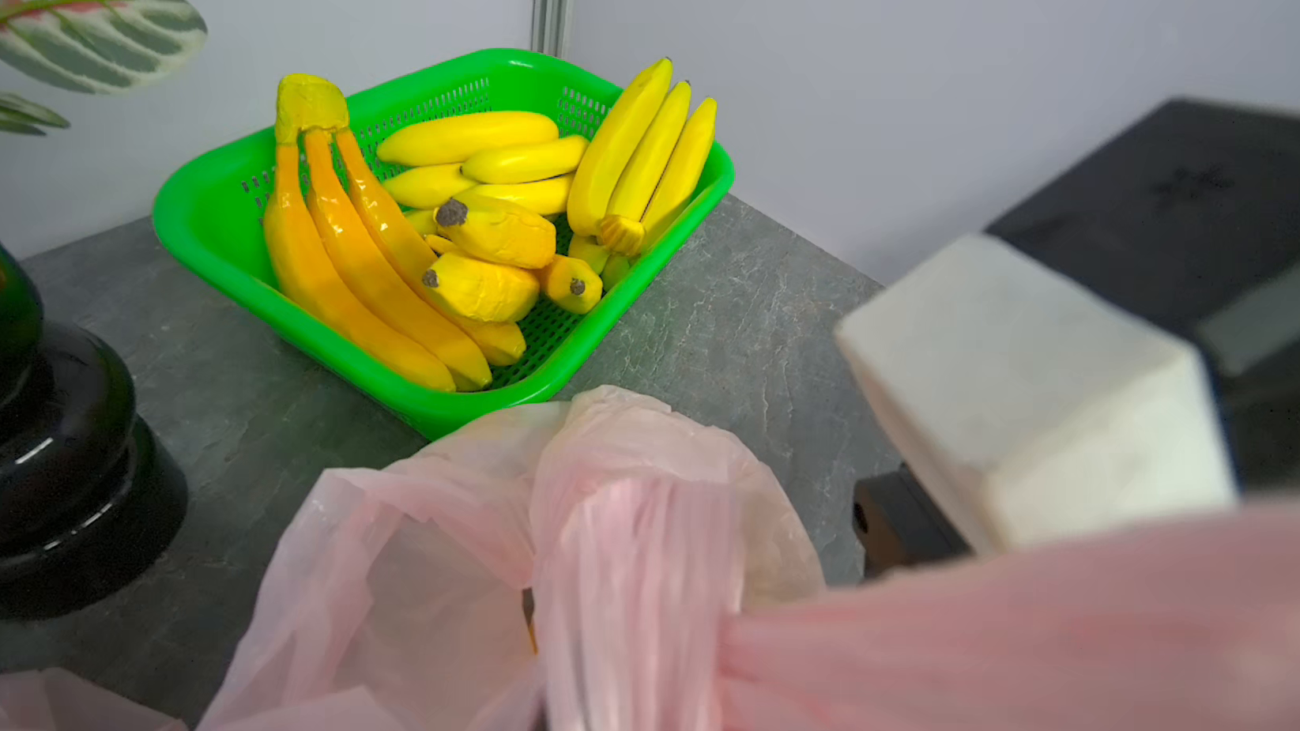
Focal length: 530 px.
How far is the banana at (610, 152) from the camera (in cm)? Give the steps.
Actual span: about 15.1 cm
Edge pixels: (572, 229), (657, 62)
Apparent span = sqrt((657 - 572)^2 + (229 - 62)^2) = 187 px
Depth = focal length * actual span / apparent span = 530 * 15.1 / 187 = 42.8 cm
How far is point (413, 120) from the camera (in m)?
0.447
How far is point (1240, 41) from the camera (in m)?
0.410
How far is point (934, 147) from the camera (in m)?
0.548
